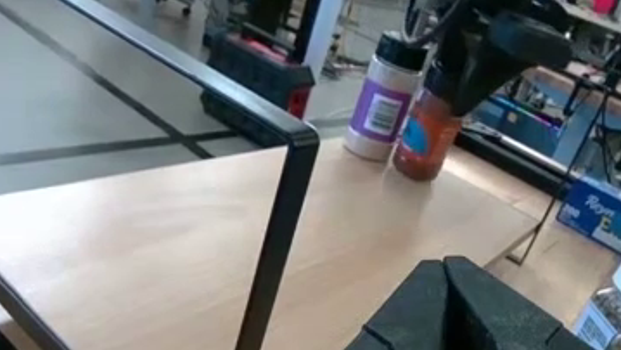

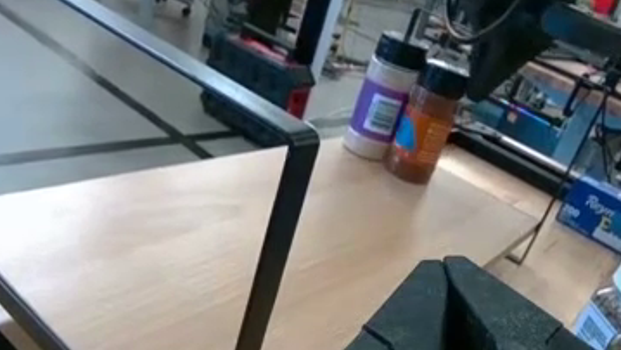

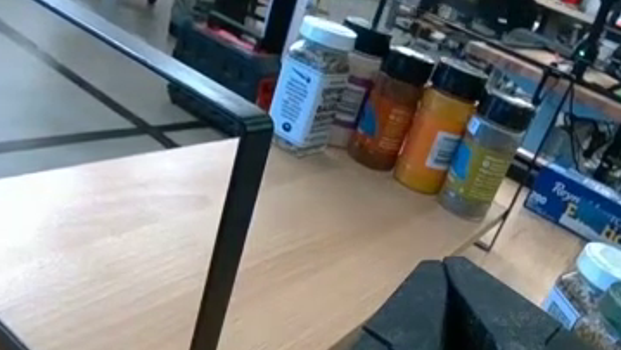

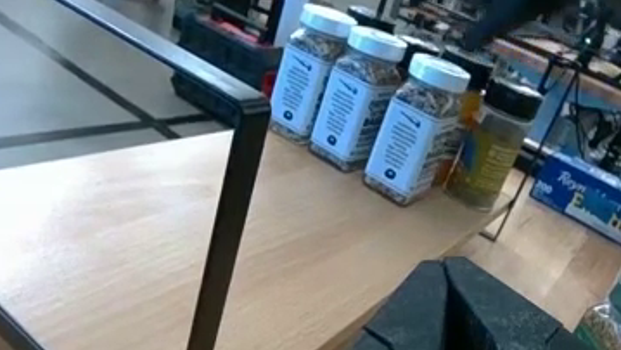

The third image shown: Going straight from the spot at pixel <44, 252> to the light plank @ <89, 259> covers 2 cm.
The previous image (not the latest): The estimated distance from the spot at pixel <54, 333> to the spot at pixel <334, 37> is 28 cm.
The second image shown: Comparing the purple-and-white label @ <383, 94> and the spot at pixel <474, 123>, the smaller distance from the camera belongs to the purple-and-white label @ <383, 94>.
